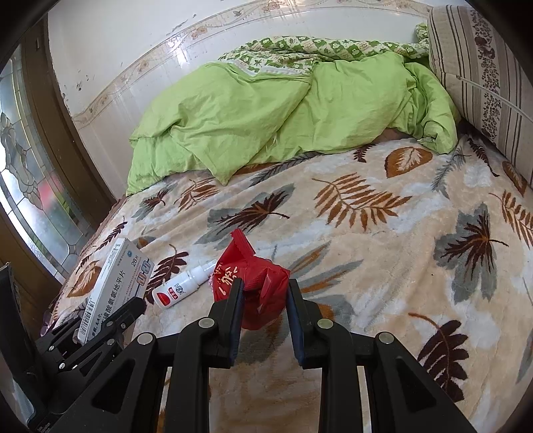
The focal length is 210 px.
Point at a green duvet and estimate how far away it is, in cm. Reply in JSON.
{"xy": [283, 113], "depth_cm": 42.3}
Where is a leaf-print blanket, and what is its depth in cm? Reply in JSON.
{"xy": [383, 240], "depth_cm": 21.8}
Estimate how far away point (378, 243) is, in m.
0.218
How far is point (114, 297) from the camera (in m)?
0.142
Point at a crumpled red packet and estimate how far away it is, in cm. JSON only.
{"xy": [256, 283], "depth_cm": 12.5}
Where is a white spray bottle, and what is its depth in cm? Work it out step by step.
Position in the image: (183, 285)
Edges: (180, 274), (192, 293)
Size in the image = sqrt((192 - 180)^2 + (293 - 274)^2) = 22 px
Physical size ≈ 2.7 cm
Depth = focal length * physical size / size in the image = 210 * 2.7 / 22 = 25.8 cm
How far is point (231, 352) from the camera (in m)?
0.069
